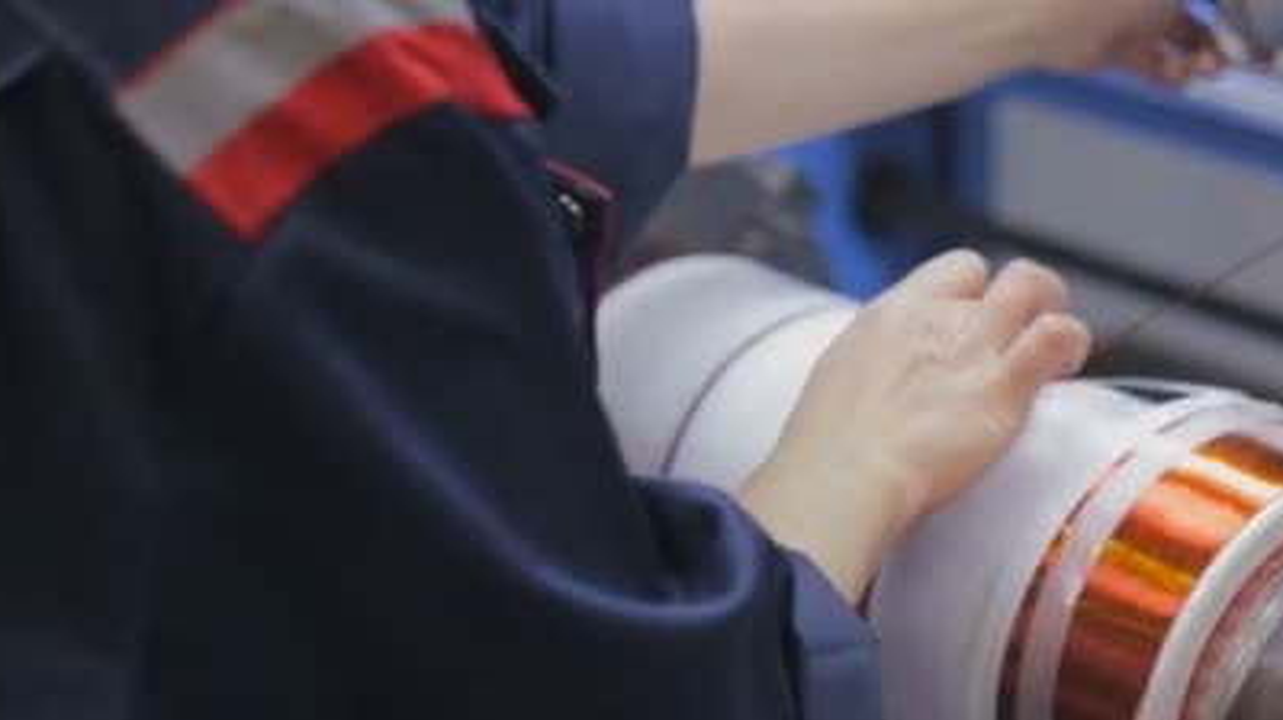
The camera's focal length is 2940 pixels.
Report the depth value at the jacket sleeve at (x=509, y=602).

94.6 cm

How far apart are the spot at (x=1101, y=46) and the jacket sleeve at (x=509, y=602) in real space, point to point?

69.0 cm

Please tell me the depth of the copper wire coil at (x=1133, y=650) as seen from the camera.

112.0 cm

how far the copper wire coil at (x=1133, y=650) from the white roller at (x=1004, y=541)

9.3 cm

What is the depth value of the white roller at (x=1004, y=541)?

118.8 cm

Find which of the spot at (x=860, y=541) and the spot at (x=1101, y=46) lies farther from the camera.

The spot at (x=1101, y=46)

